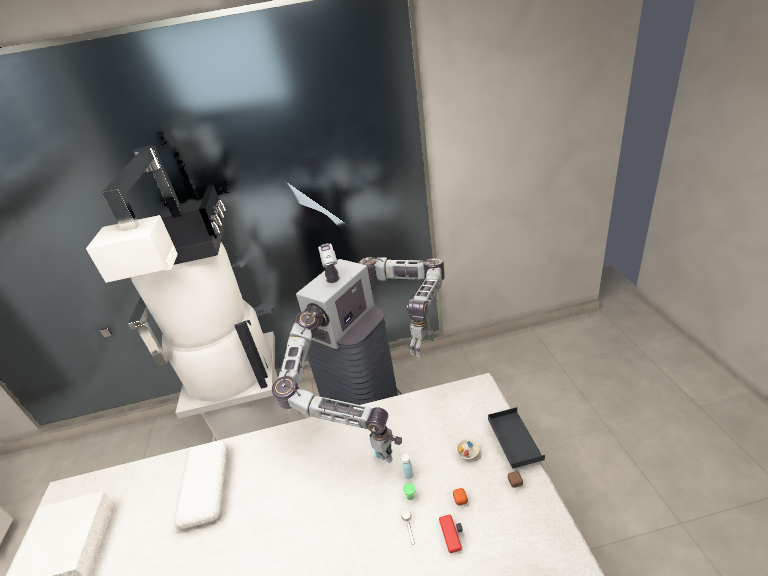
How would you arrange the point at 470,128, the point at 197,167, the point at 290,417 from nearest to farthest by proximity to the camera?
the point at 197,167 < the point at 470,128 < the point at 290,417

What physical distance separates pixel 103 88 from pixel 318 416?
1.94m

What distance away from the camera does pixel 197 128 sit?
242.9 centimetres

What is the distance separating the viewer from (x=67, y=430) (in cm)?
332.4

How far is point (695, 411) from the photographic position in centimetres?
280.5

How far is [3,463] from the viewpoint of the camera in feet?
10.70

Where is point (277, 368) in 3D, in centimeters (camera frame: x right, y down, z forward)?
(-80.3, 60.7, 341.1)

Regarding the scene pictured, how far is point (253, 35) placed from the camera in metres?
2.25

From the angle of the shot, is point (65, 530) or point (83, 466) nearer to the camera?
point (65, 530)

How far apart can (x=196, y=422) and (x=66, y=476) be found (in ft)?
2.87

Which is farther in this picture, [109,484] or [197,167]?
[197,167]

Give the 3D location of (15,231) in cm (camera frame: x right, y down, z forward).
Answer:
(-206.2, -31.6, 253.1)

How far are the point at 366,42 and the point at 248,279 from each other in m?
1.58

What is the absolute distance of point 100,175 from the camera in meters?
2.46

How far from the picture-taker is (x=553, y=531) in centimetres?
162.0

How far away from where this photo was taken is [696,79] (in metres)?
2.78

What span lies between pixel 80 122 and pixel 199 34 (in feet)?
2.51

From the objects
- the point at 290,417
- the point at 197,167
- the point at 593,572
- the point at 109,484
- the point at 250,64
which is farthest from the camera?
the point at 290,417

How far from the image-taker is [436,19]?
2392mm

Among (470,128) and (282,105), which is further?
(470,128)

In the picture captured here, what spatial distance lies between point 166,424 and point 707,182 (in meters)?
4.06

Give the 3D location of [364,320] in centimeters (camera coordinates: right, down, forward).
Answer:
(-10.0, 16.7, 232.5)

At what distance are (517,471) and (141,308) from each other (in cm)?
198.2
